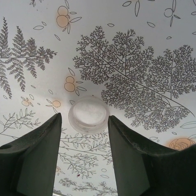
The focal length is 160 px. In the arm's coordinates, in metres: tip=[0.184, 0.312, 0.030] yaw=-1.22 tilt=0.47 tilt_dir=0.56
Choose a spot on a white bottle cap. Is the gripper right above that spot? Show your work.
White bottle cap: at (89, 115)
Going straight down, the gripper lands at: (86, 107)
Offset right in the picture: about 0.002 m
Offset up in the picture: about -0.009 m
Picture right, in the arm's axes = (cos(yaw), sin(yaw)) = (cos(-1.22), sin(-1.22)) = (0.344, -0.939)
Picture up, in the arm's axes = (-sin(yaw), cos(yaw)) = (0.939, 0.344)
Move = offset right * picture right + offset up * picture up = 0.002 * (0.344, -0.939) + (-0.009) * (0.939, 0.344) = (-0.008, -0.005) m
New position = tip + move = (0.184, 0.312) + (-0.008, -0.005) = (0.176, 0.307) m
Length of the move = sqrt((-0.008)^2 + (-0.005)^2) = 0.009 m
Lined up (within 0.02 m)? 0.009 < 0.02, so yes
